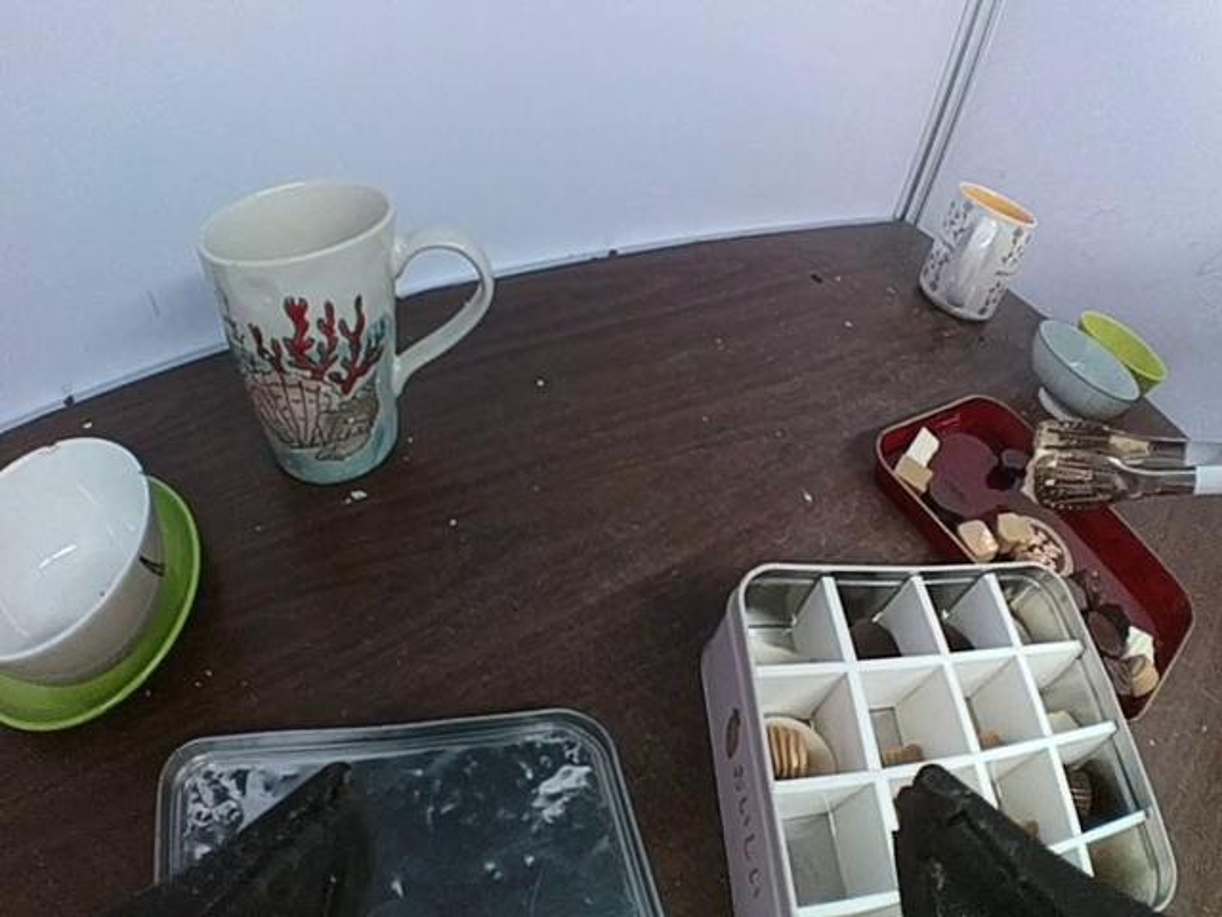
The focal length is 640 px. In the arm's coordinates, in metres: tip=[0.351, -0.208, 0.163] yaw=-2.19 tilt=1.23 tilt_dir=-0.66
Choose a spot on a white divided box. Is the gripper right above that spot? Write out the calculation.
White divided box: at (722, 707)
Where the gripper would land: below the picture
Gap right in the picture ≈ 0.053 m
Gap up in the picture ≈ 0.082 m
Picture right, in the arm's axes = (cos(yaw), sin(yaw)) = (cos(-2.19), sin(-2.19)) = (-0.580, -0.814)
Picture up, in the arm's axes = (-sin(yaw), cos(yaw)) = (0.814, -0.580)
Move = gap right × picture right + gap up × picture up = 0.053 × (-0.580, -0.814) + 0.082 × (0.814, -0.580) = (0.036, -0.091) m
Target = tip + move = (0.351, -0.208) + (0.036, -0.091) = (0.387, -0.299) m
Distance to move = √(0.036² + (-0.091)²) = 0.098 m
Lined up (within 0.02 m)? 0.098 ≥ 0.02, so no
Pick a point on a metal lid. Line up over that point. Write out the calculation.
Metal lid: at (421, 822)
Where the gripper would land: below the picture
Gap right in the picture ≈ -0.062 m
Gap up in the picture ≈ 0.030 m
Picture right, in the arm's axes = (cos(yaw), sin(yaw)) = (cos(-2.19), sin(-2.19)) = (-0.580, -0.814)
Picture up, in the arm's axes = (-sin(yaw), cos(yaw)) = (0.814, -0.580)
Move = gap right × picture right + gap up × picture up = -0.062 × (-0.580, -0.814) + 0.030 × (0.814, -0.580) = (0.060, 0.033) m
Target = tip + move = (0.351, -0.208) + (0.060, 0.033) = (0.411, -0.175) m
Distance to move = √(0.060² + 0.033²) = 0.068 m
Lined up before the move (within 0.02 m)? 0.068 ≥ 0.02, so no
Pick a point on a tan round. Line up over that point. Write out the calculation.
Tan round: at (787, 746)
Where the gripper would land: below the picture
Gap right in the picture ≈ 0.073 m
Gap up in the picture ≈ 0.059 m
Picture right, in the arm's axes = (cos(yaw), sin(yaw)) = (cos(-2.19), sin(-2.19)) = (-0.580, -0.814)
Picture up, in the arm's axes = (-sin(yaw), cos(yaw)) = (0.814, -0.580)
Move = gap right × picture right + gap up × picture up = 0.073 × (-0.580, -0.814) + 0.059 × (0.814, -0.580) = (0.006, -0.094) m
Target = tip + move = (0.351, -0.208) + (0.006, -0.094) = (0.357, -0.302) m
Distance to move = √(0.006² + (-0.094)²) = 0.094 m
Lined up before the move (within 0.02 m)? 0.094 ≥ 0.02, so no
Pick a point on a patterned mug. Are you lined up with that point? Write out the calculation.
Patterned mug: at (306, 325)
Where the gripper would land: below the picture
Gap right in the picture ≈ -0.135 m
Gap up in the picture ≈ 0.186 m
Picture right, in the arm's axes = (cos(yaw), sin(yaw)) = (cos(-2.19), sin(-2.19)) = (-0.580, -0.814)
Picture up, in the arm's axes = (-sin(yaw), cos(yaw)) = (0.814, -0.580)
Move = gap right × picture right + gap up × picture up = -0.135 × (-0.580, -0.814) + 0.186 × (0.814, -0.580) = (0.230, 0.002) m
Target = tip + move = (0.351, -0.208) + (0.230, 0.002) = (0.581, -0.206) m
Distance to move = √(0.230² + 0.002²) = 0.230 m
Lined up (within 0.02 m)? 0.230 ≥ 0.02, so no
